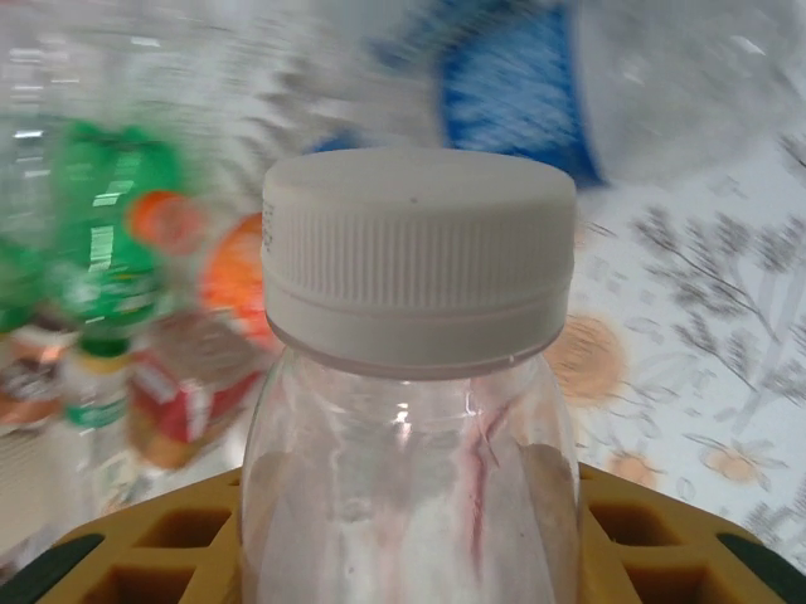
(1) Would you say the white cap is less than 30 mm from the gripper's fingertips? Answer yes or no.
Solution: no
(2) How far is the fingertip position from the bottle at (412, 472)?
Solution: 37 mm
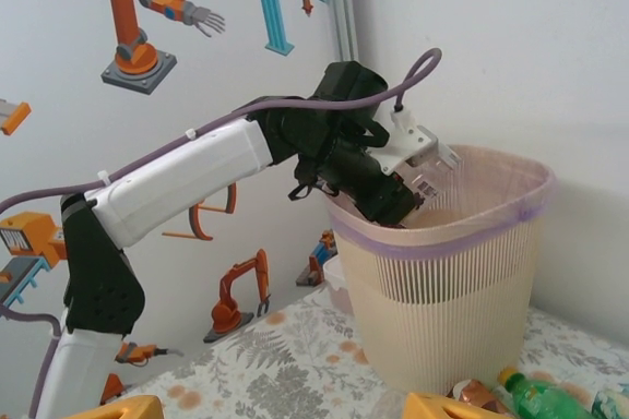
(3) Would you say the bin at (440, 287) is less than 600 mm from the gripper's fingertips? Answer yes or no.
Solution: yes
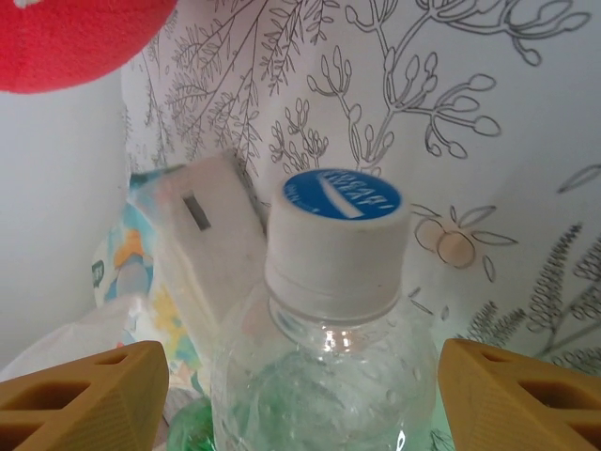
(4) Would you say the cap is less than 20 mm from the gripper's fingertips? Answer yes or no.
Solution: no
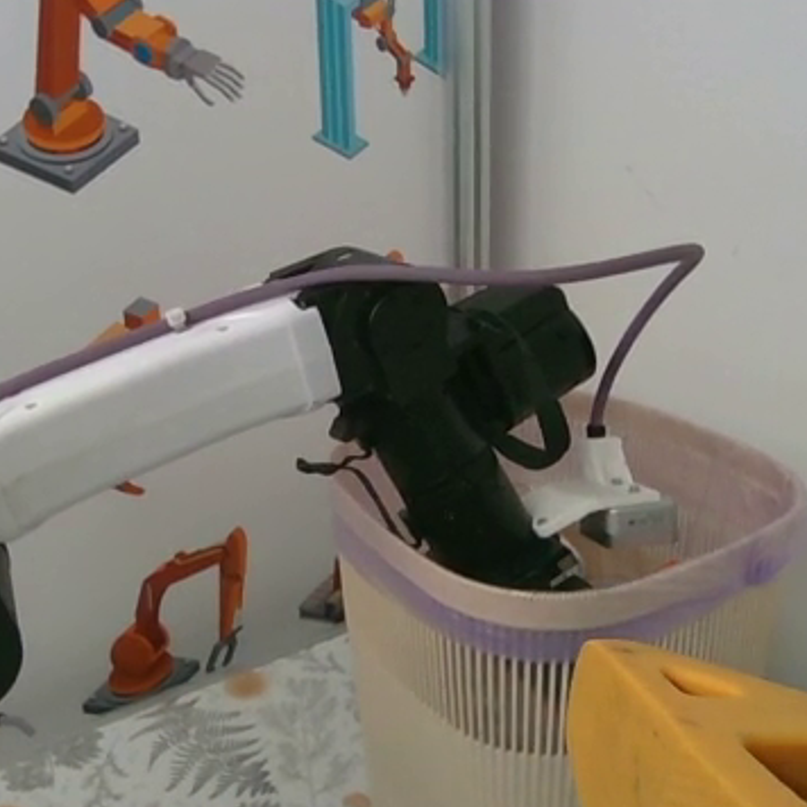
(5) Would you say the bin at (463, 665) is less than 200 mm from the gripper's fingertips? Answer yes or no.
Solution: no
